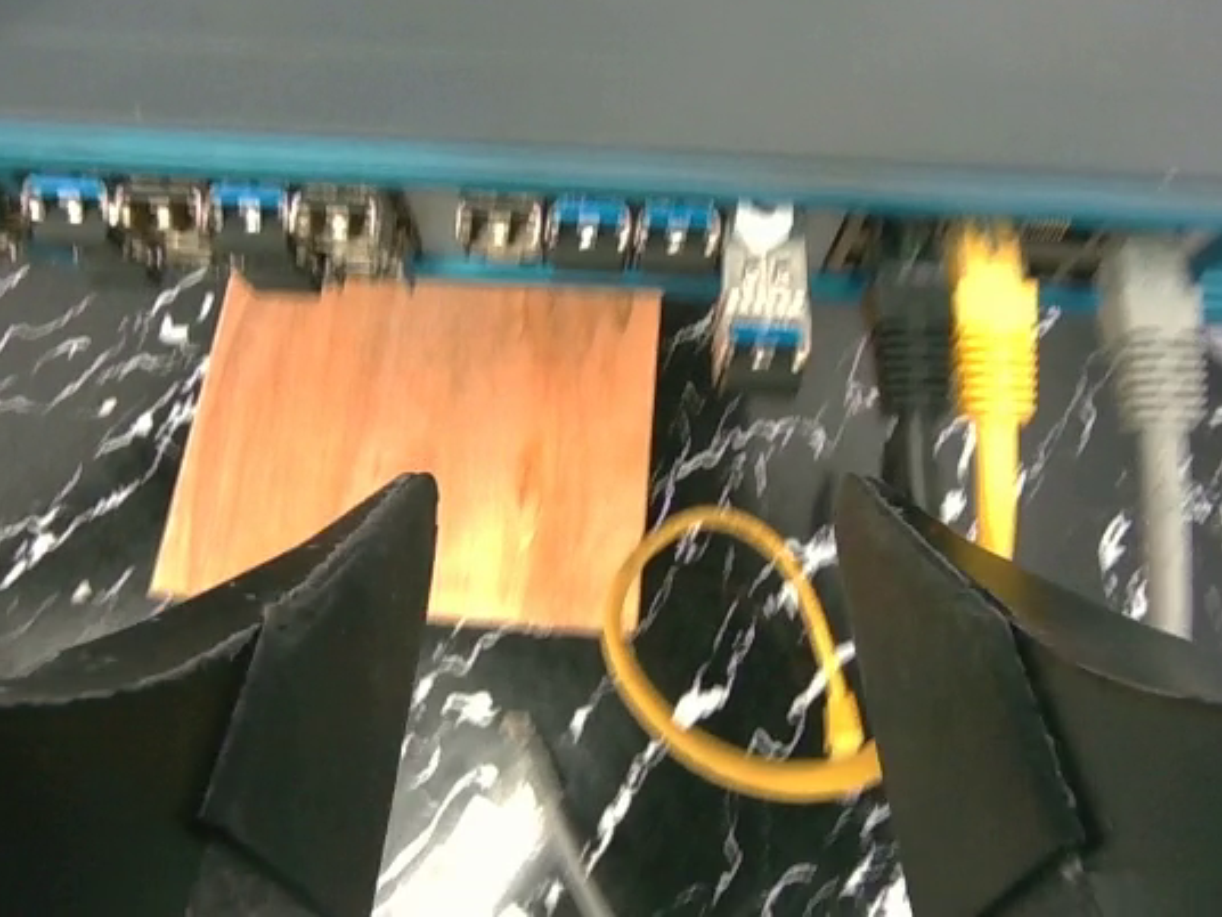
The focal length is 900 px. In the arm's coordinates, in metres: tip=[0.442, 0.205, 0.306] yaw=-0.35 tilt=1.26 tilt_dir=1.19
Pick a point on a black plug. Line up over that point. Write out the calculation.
Black plug: pixel (906, 336)
Going straight down, the gripper lands at: (587, 655)
Error right in the picture ~ 0.042 m
Error up in the picture ~ 0.022 m
Picture right, in the arm's axes = (cos(yaw), sin(yaw)) = (cos(-0.35), sin(-0.35)) = (0.939, -0.343)
Picture up, in the arm's axes = (-sin(yaw), cos(yaw)) = (0.343, 0.939)
Move = error right * picture right + error up * picture up = 0.042 * (0.939, -0.343) + 0.022 * (0.343, 0.939) = (0.047, 0.006) m
New position = tip + move = (0.442, 0.205) + (0.047, 0.006) = (0.489, 0.211) m
Length of the move = sqrt(0.047**2 + 0.006**2) = 0.047 m
Already lined up (within 0.02 m)? 0.047 >= 0.02, so no
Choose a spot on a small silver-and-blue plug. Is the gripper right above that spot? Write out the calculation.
Small silver-and-blue plug: pixel (764, 315)
Going straight down, the gripper lands at: (587, 655)
Error right in the picture ~ 0.018 m
Error up in the picture ~ 0.023 m
Picture right, in the arm's axes = (cos(yaw), sin(yaw)) = (cos(-0.35), sin(-0.35)) = (0.939, -0.343)
Picture up, in the arm's axes = (-sin(yaw), cos(yaw)) = (0.343, 0.939)
Move = error right * picture right + error up * picture up = 0.018 * (0.939, -0.343) + 0.023 * (0.343, 0.939) = (0.025, 0.015) m
New position = tip + move = (0.442, 0.205) + (0.025, 0.015) = (0.467, 0.220) m
Length of the move = sqrt(0.025**2 + 0.015**2) = 0.029 m
Lined up (within 0.02 m)? 0.029 >= 0.02, so no
